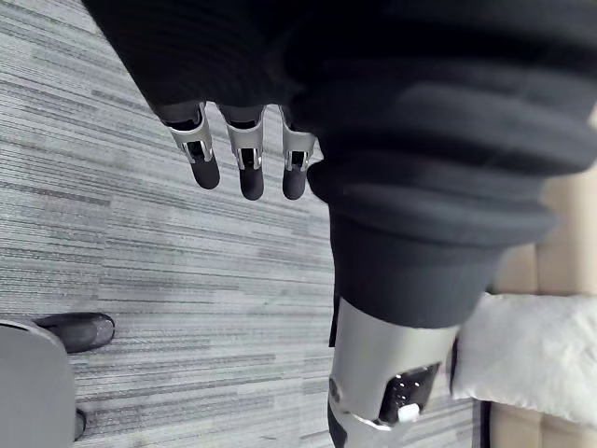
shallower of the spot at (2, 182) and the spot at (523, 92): the spot at (523, 92)
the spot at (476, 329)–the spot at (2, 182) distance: 133.9 cm
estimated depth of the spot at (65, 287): 48.8 cm
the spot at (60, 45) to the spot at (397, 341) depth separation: 43.4 cm
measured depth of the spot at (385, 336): 7.0 cm
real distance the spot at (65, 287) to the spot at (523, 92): 64.2 cm
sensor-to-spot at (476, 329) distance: 104.1 cm
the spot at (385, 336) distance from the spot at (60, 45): 73.1 cm
